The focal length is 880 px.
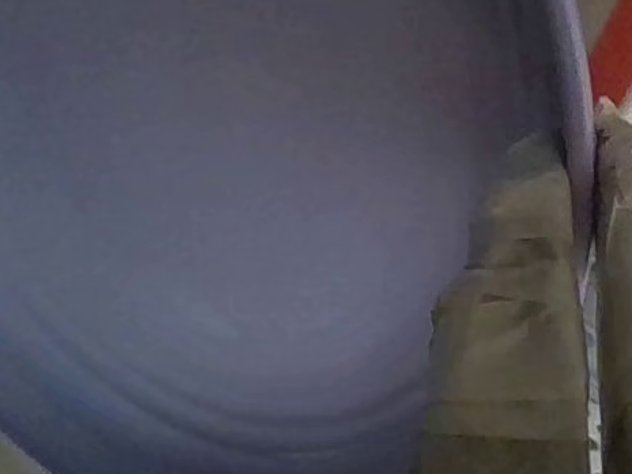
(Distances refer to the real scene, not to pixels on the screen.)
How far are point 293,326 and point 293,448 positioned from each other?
23mm

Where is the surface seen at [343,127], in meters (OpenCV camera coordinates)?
(0.005, -0.019, 0.153)

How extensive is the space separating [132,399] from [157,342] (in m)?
0.012

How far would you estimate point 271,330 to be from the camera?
17.6 centimetres

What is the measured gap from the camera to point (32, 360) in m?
0.194

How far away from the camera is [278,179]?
166 millimetres

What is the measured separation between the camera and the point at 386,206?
15.3cm

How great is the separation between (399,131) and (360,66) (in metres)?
0.012

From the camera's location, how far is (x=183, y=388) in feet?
0.608

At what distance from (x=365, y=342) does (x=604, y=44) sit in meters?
0.069

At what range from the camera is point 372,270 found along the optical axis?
0.524 ft

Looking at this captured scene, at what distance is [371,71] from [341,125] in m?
0.013

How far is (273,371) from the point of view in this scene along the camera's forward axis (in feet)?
0.576

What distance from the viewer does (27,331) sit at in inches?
7.68

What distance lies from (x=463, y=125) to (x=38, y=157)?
95 mm

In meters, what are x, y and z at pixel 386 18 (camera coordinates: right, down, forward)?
(0.011, -0.034, 0.137)

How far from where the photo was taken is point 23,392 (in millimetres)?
194

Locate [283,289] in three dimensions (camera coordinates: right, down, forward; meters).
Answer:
(-0.005, 0.010, 0.173)
